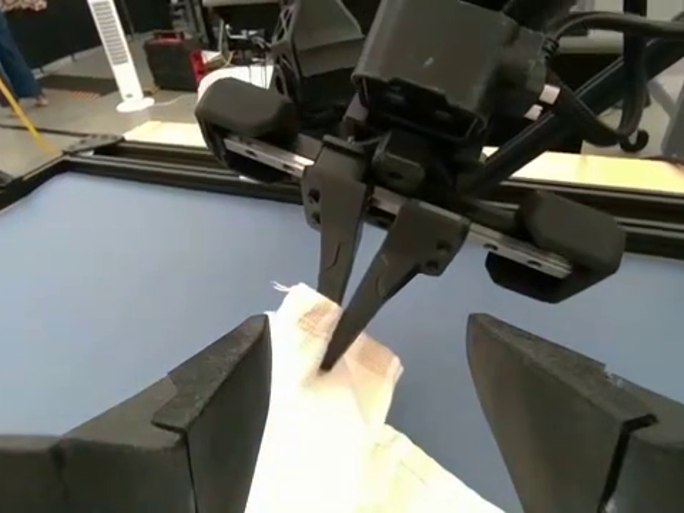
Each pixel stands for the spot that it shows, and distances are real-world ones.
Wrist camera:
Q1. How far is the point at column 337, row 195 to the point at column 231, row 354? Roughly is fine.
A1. Approximately 5 inches

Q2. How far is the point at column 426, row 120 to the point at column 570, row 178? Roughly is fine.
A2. Approximately 14 inches

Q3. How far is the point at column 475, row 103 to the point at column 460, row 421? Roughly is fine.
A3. Approximately 7 inches

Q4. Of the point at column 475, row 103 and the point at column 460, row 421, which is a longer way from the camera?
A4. The point at column 460, row 421

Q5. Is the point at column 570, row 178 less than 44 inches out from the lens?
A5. Yep

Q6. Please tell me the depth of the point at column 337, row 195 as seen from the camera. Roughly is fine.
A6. Approximately 7 inches

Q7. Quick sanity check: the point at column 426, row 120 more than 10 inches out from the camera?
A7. Nope

